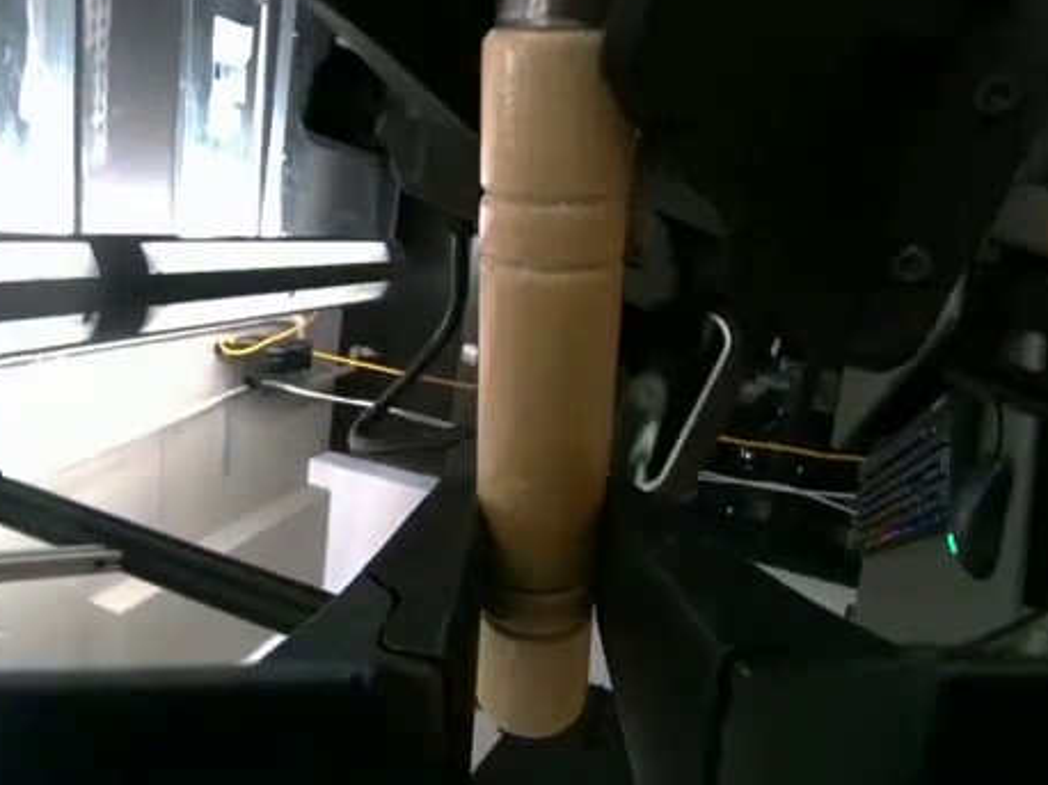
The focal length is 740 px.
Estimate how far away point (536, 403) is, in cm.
8.9
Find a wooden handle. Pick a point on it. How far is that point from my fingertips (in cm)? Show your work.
Where the fingertips would meet: at (543, 502), depth: about 10.9 cm
Wooden handle: at (554, 127), depth: about 7.8 cm
Ahead = object depth - fingertip depth = 7.8 - 10.9 = -3.1 cm
Right of the fingertips: about -0.2 cm
Down from the fingertips: about -4.5 cm
Total distance = sqrt(ahead^2 + right^2 + down^2) = sqrt((-3.1)^2 + (-0.2)^2 + (-4.5)^2) = 5.5 cm
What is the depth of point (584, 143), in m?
0.079
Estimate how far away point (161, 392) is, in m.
2.752
